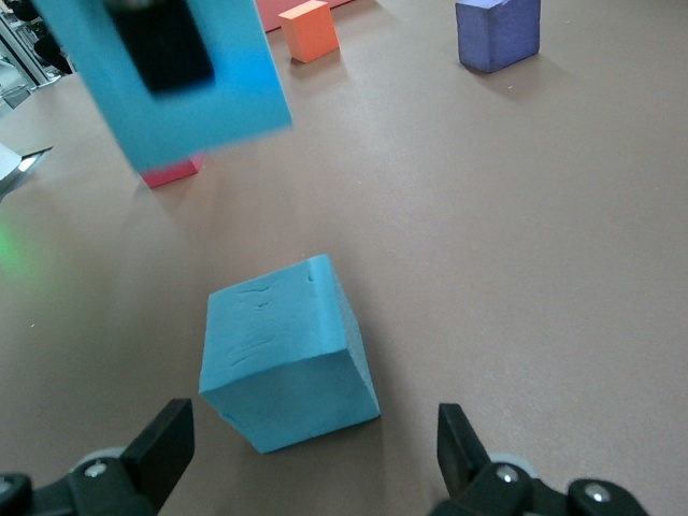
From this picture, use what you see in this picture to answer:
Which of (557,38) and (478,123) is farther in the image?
(557,38)

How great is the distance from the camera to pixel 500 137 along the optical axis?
337mm

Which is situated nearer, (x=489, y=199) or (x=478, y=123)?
(x=489, y=199)

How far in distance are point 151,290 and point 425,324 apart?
21.7cm

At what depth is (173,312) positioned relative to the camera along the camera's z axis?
297mm

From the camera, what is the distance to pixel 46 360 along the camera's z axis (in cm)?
29.8

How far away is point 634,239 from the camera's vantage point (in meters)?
0.231

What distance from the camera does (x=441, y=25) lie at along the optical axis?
564 millimetres

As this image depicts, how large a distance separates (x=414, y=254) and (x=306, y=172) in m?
0.157

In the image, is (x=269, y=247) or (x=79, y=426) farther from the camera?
(x=269, y=247)

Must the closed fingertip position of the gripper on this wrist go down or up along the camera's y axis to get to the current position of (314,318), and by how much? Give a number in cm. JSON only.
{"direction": "up", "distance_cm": 3.5}

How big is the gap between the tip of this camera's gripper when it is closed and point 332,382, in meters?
0.015

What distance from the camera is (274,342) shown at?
6.83 inches

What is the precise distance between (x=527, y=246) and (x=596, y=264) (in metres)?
0.038

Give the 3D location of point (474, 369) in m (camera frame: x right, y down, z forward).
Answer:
(0.063, 0.054, 0.203)

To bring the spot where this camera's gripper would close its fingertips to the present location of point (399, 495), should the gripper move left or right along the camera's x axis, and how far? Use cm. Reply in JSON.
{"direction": "right", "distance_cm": 3.3}

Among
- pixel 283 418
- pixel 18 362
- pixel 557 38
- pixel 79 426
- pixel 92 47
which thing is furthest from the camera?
pixel 557 38

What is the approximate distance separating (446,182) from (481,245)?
0.245ft

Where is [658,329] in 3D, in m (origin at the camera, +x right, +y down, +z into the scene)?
(0.145, 0.032, 0.192)

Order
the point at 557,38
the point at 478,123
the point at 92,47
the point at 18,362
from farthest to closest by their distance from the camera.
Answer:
the point at 557,38 > the point at 478,123 > the point at 18,362 > the point at 92,47

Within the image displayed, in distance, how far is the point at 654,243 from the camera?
0.740ft

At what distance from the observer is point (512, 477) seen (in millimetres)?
101

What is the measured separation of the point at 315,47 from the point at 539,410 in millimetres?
574

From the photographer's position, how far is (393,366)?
0.713ft

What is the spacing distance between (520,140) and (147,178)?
14.66 inches

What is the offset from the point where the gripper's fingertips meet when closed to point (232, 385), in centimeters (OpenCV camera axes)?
(-3.5, -0.9, 0.3)

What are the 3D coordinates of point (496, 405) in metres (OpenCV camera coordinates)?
(0.068, 0.066, 0.188)
